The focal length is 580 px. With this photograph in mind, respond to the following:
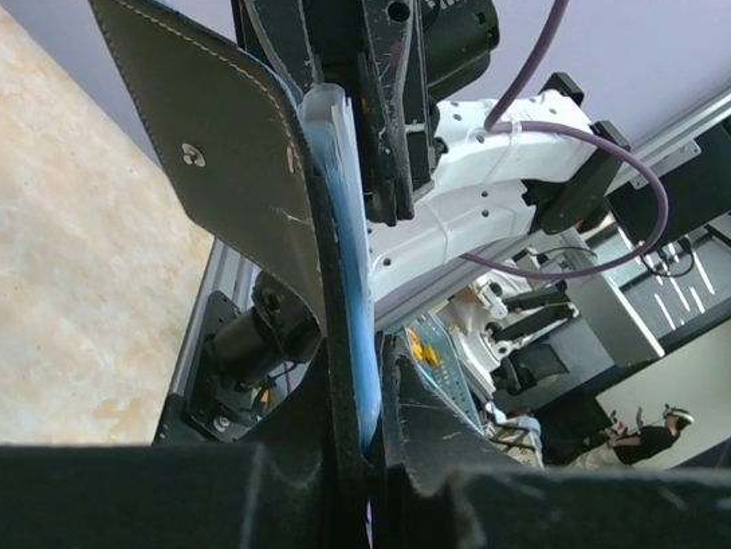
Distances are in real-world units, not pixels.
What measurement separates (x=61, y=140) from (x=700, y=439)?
4.774 meters

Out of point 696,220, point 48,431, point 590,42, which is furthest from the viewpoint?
point 696,220

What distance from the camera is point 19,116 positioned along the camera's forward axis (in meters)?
0.529

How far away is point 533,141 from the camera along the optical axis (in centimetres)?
43.8

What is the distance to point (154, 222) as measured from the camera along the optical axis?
0.632 metres

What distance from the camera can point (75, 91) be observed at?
64.7 centimetres

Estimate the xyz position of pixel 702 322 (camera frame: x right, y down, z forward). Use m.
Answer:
(2.629, 0.377, 4.491)

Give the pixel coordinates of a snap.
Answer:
[193, 156]

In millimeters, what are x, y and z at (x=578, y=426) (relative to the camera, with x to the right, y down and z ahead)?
(1563, 1111, 4236)

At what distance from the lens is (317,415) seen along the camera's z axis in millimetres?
97

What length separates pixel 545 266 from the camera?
1100mm

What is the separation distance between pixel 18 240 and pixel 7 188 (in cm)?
5.4

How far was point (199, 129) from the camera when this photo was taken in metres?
0.119

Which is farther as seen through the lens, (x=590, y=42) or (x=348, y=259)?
(x=590, y=42)

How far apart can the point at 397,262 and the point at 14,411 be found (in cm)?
31.0

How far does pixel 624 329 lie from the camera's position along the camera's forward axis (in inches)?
41.14

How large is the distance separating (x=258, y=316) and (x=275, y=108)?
1.480ft

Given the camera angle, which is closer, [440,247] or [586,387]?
[440,247]
